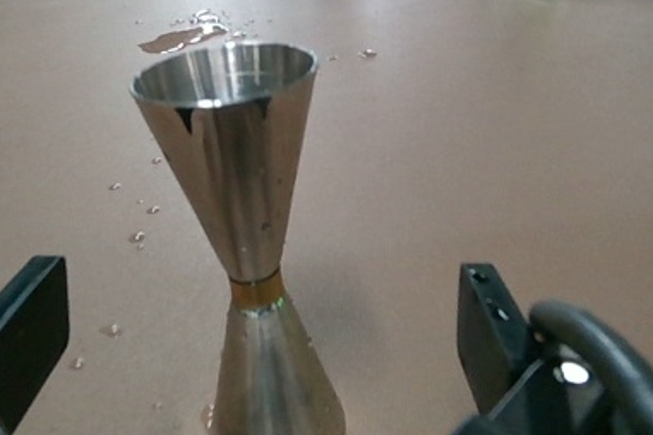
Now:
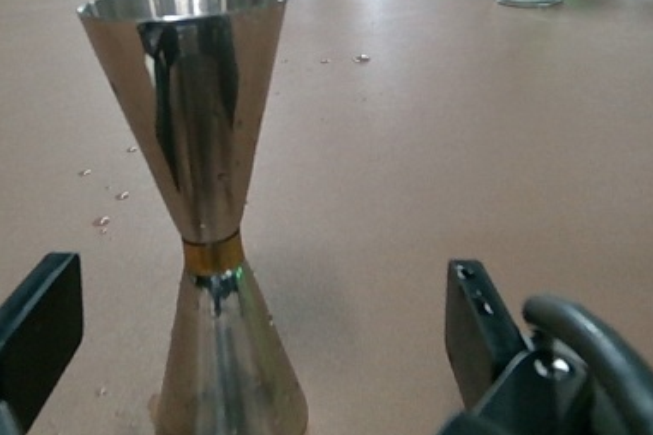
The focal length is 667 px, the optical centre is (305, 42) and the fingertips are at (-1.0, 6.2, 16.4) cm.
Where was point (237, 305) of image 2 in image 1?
[280, 333]
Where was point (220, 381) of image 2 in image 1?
[268, 400]
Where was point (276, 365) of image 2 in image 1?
[316, 381]
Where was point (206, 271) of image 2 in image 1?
[252, 305]
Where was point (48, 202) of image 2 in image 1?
[84, 219]
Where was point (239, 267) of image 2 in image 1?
[280, 298]
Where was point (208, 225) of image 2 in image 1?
[252, 267]
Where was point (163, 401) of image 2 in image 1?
[217, 417]
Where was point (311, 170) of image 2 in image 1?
[328, 176]
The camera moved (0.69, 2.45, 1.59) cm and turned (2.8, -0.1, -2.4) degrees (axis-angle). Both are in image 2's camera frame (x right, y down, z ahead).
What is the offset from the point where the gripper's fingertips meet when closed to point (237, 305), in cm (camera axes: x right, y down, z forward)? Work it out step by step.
Same point in image 1: (280, 333)
Lens distortion: small
With the camera's turn undone = (280, 333) rotated by (-2.8, 0.1, 2.4) degrees = (267, 371)
Parallax in y = 371 - 305 = 66 px
Pixels from centre = 371 - 42 = 329 px
Depth = (focal length × move down - pixels from centre × move ahead) / parallax = (667 × 2.45 - 329 × 1.59) / 66 = (1634.15 - 523.11) / 66 = 1111.04 / 66 = 16.8 cm
Right of the camera = (x - centre x) × depth / focal length = (237 - 305) × 16.8 / 667 = -1.7 cm
Down from the camera = (y - centre y) × depth / focal length = (305 - 42) × 16.8 / 667 = 6.6 cm
From the fingertips = (right, down, depth) - fingertips = (-1.7, 6.6, 16.8) - (-1.0, 6.2, 16.4) = (-0.7, 0.4, 0.4) cm
Is that point where the fingertips would close? yes
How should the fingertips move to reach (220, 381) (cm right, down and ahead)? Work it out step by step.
Same point in image 1: (268, 400)
Lens distortion: small
With the camera's turn undone = (268, 400) rotated by (-2.8, 0.1, 2.4) degrees = (252, 441)
Parallax in y = 441 - 381 = 60 px
Pixels from centre = 441 - 42 = 399 px
Depth = (focal length × move down - pixels from centre × move ahead) / parallax = (667 × 2.45 - 399 × 1.59) / 60 = (1634.15 - 634.41) / 60 = 999.74 / 60 = 16.7 cm
Right of the camera = (x - centre x) × depth / focal length = (220 - 305) × 16.7 / 667 = -2.1 cm
Down from the camera = (y - centre y) × depth / focal length = (381 - 42) × 16.7 / 667 = 8.5 cm
From the fingertips = (right, down, depth) - fingertips = (-2.1, 8.5, 16.7) - (-1.0, 6.2, 16.4) = (-1.1, 2.3, 0.3) cm
Is that point where the fingertips would close? no
